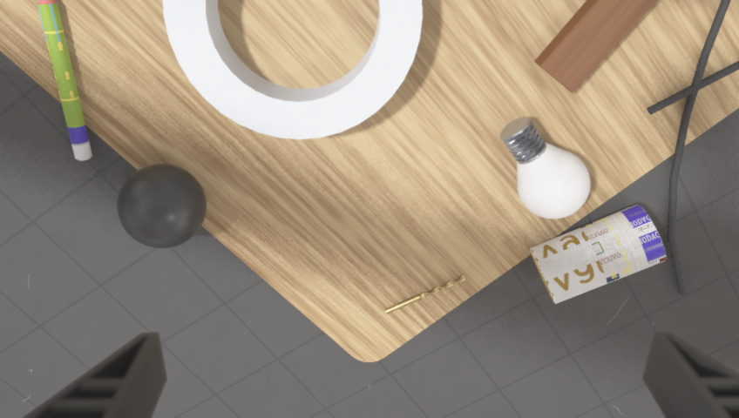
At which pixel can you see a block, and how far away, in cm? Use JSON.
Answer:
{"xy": [589, 38], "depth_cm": 27.5}

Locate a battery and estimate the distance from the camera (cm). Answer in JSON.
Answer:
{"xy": [599, 253], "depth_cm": 30.4}

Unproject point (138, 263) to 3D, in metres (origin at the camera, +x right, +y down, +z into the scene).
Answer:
(-0.133, 0.031, 0.339)

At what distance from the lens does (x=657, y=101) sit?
30.0 centimetres

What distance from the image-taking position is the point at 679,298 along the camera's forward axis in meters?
0.354

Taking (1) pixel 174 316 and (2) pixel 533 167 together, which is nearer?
(2) pixel 533 167

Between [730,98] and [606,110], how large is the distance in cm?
6.3

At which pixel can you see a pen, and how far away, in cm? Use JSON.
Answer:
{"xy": [64, 78], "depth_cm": 28.3}

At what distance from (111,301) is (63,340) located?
0.045 m

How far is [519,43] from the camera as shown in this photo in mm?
287

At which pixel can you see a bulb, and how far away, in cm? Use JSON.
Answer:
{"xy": [545, 172], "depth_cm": 28.4}

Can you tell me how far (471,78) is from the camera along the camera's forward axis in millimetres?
294

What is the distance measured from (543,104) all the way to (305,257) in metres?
0.153

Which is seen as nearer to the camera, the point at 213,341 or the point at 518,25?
the point at 518,25

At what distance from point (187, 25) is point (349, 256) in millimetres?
150

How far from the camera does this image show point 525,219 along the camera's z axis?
0.329 metres

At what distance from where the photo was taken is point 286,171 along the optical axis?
31.4cm

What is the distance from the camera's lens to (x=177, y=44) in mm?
261

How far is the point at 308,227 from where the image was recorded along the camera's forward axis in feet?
1.080

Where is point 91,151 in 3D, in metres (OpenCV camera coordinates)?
(-0.145, -0.030, 0.309)

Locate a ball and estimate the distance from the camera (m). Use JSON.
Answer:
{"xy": [161, 205], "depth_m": 0.278}
